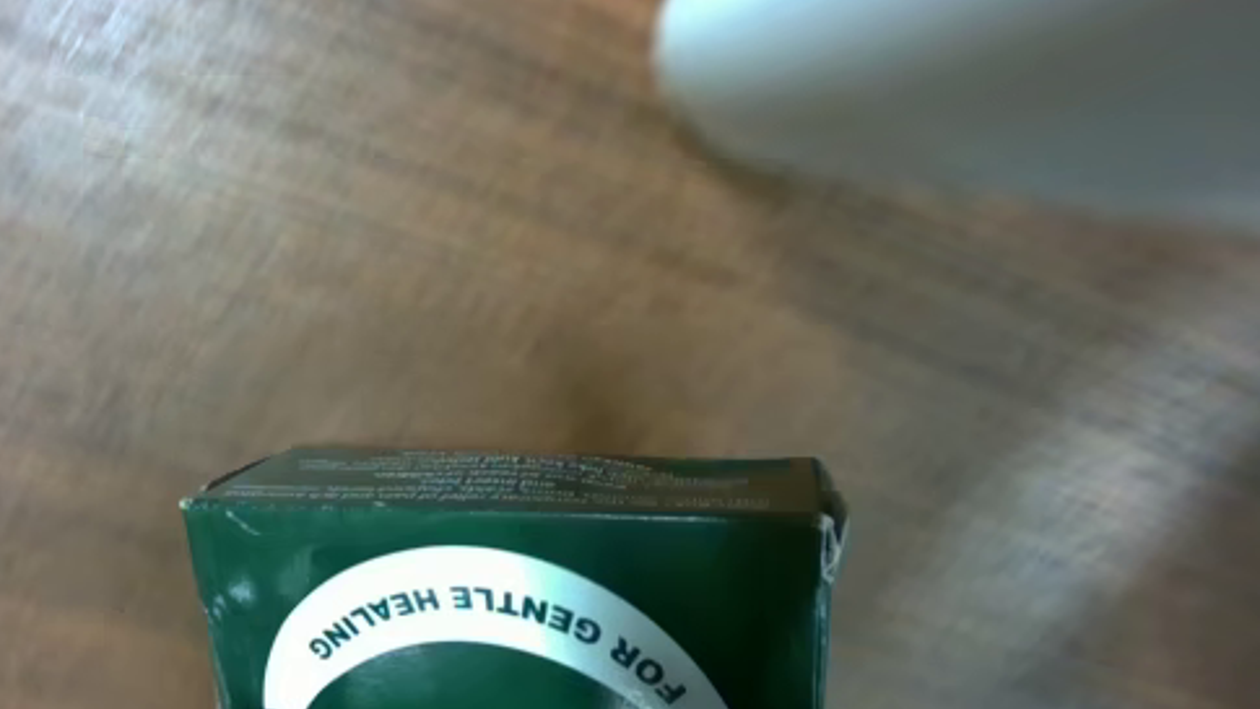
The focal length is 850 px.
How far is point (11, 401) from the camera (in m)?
0.105
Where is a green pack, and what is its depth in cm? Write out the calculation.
Position in the image: (520, 629)
Edge pixels: (220, 683), (822, 698)
Span in pixels = √((822 - 220)² + (698 - 683)²) = 602 px
Actual span ≈ 6.1 cm
Depth = focal length × actual span / span in pixels = 850 × 6.1 / 602 = 8.6 cm
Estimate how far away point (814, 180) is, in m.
0.107
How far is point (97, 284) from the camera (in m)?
0.103
